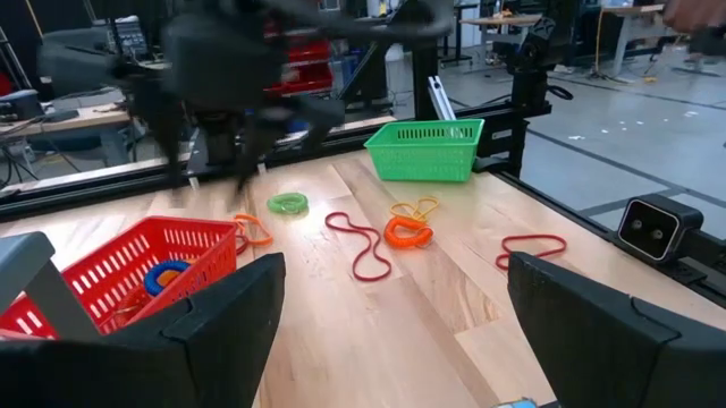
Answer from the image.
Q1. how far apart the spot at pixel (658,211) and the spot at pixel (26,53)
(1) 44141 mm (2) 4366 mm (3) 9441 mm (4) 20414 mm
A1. 2

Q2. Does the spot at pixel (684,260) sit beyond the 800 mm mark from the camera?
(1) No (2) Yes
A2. 1

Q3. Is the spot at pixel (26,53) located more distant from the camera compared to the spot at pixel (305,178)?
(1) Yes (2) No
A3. 1

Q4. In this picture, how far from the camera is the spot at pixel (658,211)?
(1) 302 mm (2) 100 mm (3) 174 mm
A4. 1

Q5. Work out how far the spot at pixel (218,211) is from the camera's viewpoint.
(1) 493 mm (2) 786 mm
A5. 1

